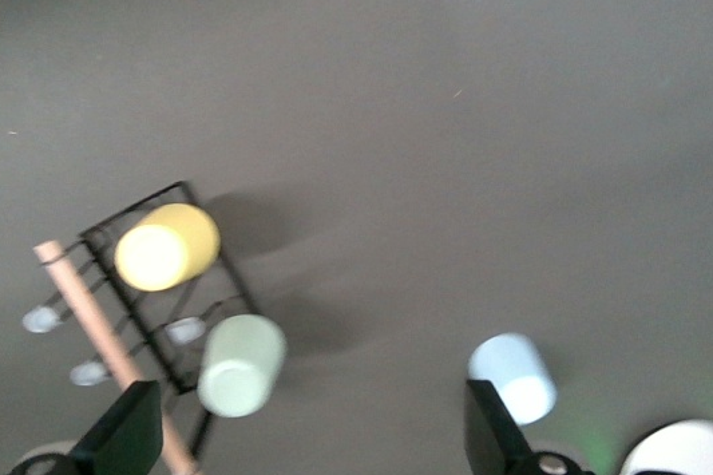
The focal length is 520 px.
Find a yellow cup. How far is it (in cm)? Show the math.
Position in the image: (174, 244)
Edge pixels: (150, 213), (184, 282)
Size in the image = √((184 - 150)² + (282 - 213)²) = 77 px
True size ≈ 7.0 cm
Depth = focal length · true size / size in the image = 520 · 7.0 / 77 = 47.3 cm
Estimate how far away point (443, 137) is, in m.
0.567
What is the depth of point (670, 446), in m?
0.632
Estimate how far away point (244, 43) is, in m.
0.538
